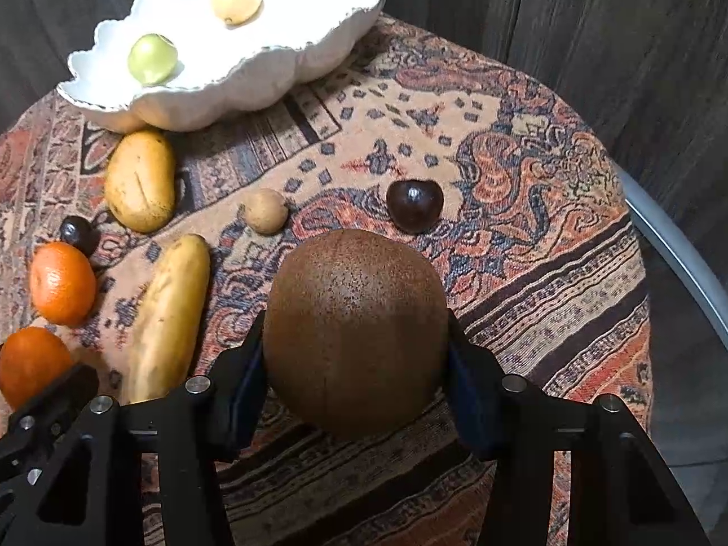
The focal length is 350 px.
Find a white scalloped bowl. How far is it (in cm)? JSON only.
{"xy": [320, 5], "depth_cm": 28.6}
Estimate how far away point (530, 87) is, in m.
0.230
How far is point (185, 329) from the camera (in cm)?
13.5
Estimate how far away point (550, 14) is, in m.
0.230
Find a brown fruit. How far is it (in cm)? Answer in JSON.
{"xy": [354, 336], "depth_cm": 8.1}
